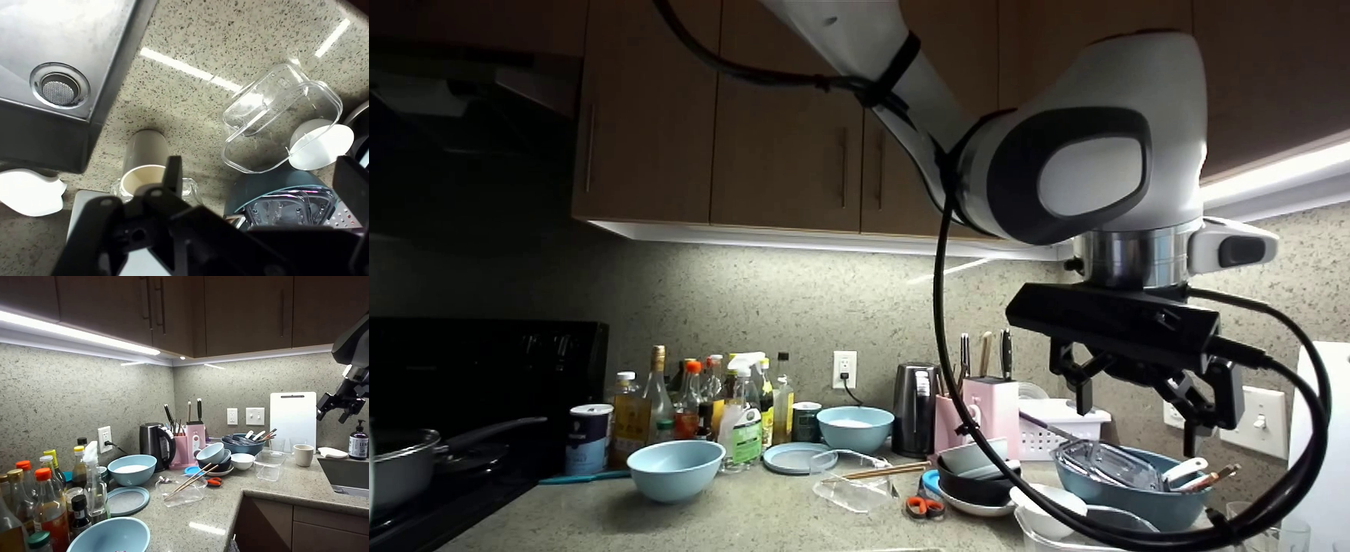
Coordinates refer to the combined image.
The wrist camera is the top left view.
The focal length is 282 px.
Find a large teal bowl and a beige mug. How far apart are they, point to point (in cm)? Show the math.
Large teal bowl: pixel (251, 184), depth ~ 57.8 cm
Beige mug: pixel (145, 157), depth ~ 43.4 cm
Difference in the image plane ~ 19.6 cm
Depth difference = 57.8 - 43.4 = 14.4 cm
Total distance = sqrt(difference in the image plane**2 + depth difference**2) = sqrt(19.6**2 + 14.4**2) = 24.3 cm
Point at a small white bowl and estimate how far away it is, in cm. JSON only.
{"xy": [321, 148], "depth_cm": 51.7}
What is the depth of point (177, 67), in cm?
42.0
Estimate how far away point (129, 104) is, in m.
0.450
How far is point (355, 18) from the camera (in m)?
0.416
